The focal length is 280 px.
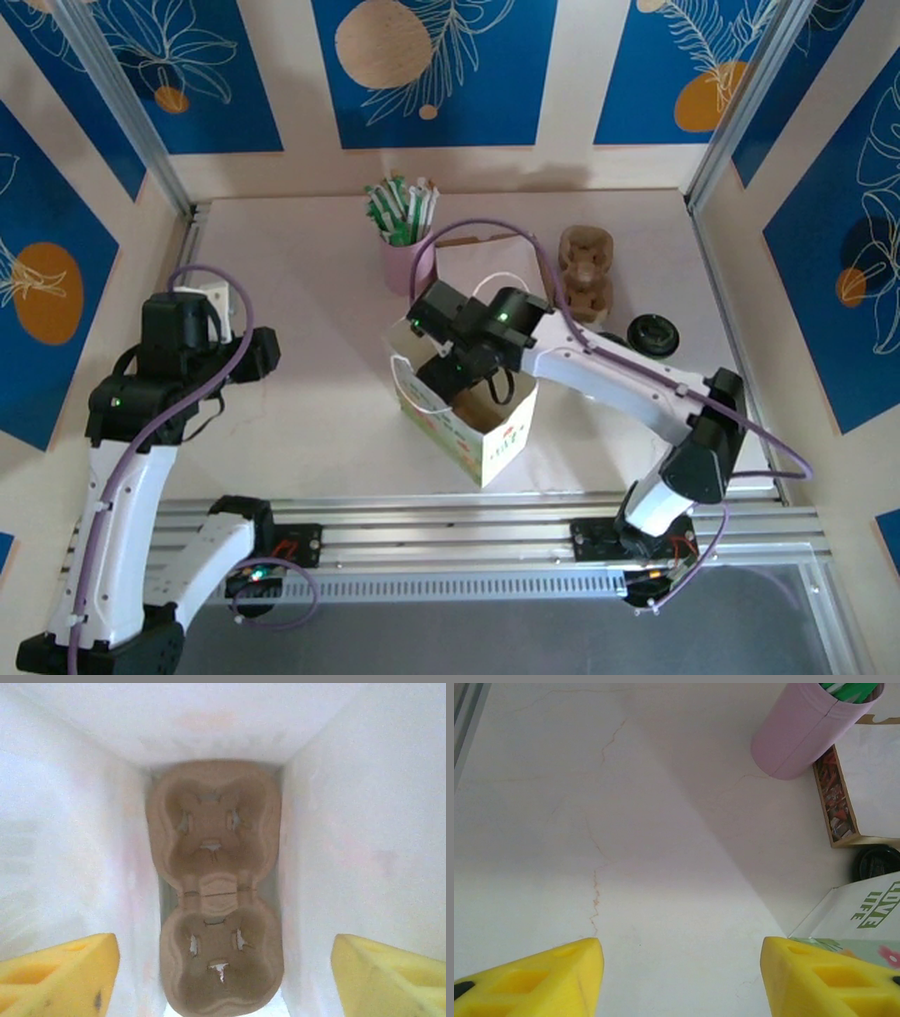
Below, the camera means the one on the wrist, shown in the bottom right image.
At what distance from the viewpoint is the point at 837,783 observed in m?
0.41

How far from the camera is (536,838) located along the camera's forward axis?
35.6 cm

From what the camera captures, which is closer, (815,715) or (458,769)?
(815,715)

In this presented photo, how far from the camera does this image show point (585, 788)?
15.29 inches

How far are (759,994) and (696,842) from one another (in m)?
0.21

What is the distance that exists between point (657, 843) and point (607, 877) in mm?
81

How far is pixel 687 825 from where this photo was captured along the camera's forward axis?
1.301 ft

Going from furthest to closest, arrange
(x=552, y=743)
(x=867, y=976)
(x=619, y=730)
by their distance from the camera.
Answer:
(x=619, y=730)
(x=552, y=743)
(x=867, y=976)

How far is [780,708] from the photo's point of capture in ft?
1.21

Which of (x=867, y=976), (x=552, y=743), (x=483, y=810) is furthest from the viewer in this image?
(x=552, y=743)

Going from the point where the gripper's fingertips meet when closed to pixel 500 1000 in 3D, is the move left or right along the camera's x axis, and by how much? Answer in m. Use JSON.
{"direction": "left", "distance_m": 0.040}

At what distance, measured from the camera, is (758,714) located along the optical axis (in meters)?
0.48

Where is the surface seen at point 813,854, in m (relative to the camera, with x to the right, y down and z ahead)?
(0.207, 0.006, 0.416)

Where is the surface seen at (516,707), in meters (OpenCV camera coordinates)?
(-0.243, -0.216, 0.410)

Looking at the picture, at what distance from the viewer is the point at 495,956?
309 mm

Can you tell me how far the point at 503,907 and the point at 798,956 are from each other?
0.35m

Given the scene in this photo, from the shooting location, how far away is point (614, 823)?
380mm

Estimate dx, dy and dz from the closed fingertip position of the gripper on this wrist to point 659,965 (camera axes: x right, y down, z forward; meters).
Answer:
(-0.024, 0.106, 0.240)

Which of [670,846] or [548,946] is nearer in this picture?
[548,946]

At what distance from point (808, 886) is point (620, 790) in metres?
0.31

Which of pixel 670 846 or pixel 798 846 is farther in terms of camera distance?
pixel 798 846

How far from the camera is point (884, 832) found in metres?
0.40

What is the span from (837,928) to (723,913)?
0.435 ft

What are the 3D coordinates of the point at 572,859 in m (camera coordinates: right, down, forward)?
(-0.136, 0.013, 0.355)

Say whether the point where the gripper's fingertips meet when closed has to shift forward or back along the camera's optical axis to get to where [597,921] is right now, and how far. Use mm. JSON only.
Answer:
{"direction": "forward", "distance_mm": 244}

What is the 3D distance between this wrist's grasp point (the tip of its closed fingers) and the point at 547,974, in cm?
4.2

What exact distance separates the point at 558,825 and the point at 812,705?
1.151 ft
